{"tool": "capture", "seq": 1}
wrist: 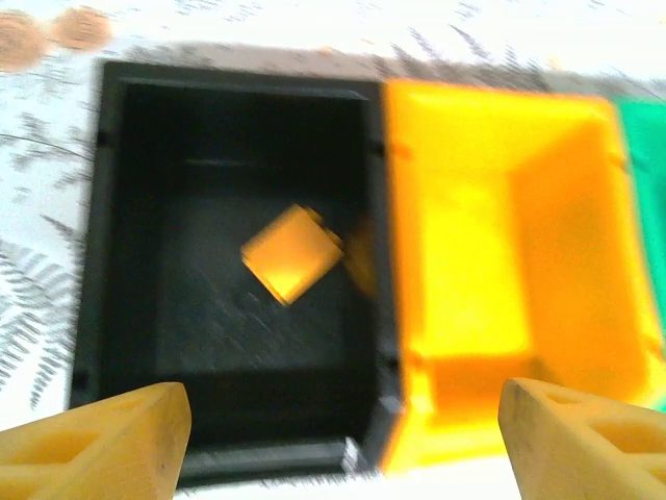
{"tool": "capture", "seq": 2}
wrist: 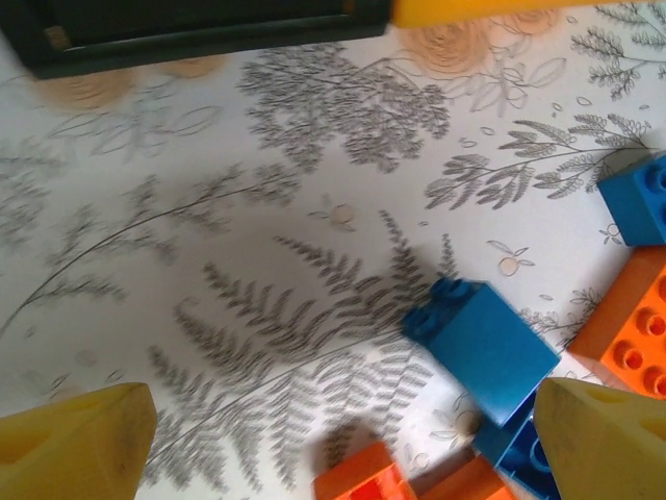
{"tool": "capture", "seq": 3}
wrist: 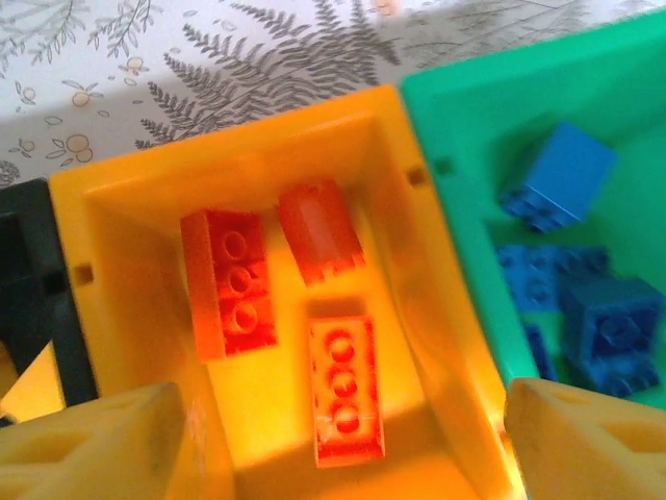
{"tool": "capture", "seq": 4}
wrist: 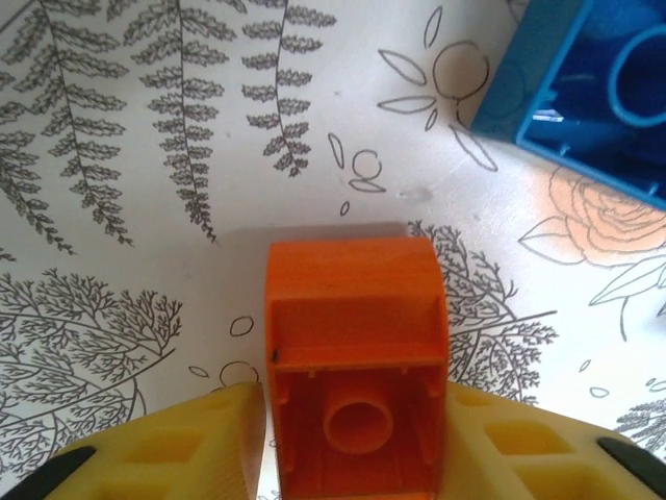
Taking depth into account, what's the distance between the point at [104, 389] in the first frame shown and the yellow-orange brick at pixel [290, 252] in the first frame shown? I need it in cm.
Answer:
~9.7 centimetres
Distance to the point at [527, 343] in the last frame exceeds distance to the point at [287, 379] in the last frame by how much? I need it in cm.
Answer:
~2.1 centimetres
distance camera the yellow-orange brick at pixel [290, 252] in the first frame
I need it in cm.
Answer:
~20.3 centimetres
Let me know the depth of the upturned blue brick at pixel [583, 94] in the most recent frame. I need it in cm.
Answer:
~6.2 centimetres
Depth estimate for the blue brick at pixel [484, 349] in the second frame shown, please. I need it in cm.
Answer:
~13.5 centimetres
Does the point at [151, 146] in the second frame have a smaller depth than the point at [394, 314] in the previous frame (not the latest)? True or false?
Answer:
true
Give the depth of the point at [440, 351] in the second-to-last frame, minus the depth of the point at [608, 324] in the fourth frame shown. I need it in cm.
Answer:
5.7 centimetres
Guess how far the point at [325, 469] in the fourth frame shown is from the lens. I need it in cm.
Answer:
~8.1 centimetres
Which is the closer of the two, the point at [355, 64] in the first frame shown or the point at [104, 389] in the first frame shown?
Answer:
the point at [104, 389] in the first frame shown
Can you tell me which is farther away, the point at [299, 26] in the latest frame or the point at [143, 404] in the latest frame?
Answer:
the point at [143, 404] in the latest frame
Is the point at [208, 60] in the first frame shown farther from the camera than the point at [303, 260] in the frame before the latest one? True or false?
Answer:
true
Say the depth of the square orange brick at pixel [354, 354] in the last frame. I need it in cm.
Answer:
~7.1 centimetres
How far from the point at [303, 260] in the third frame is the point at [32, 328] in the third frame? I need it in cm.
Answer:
~13.8 centimetres
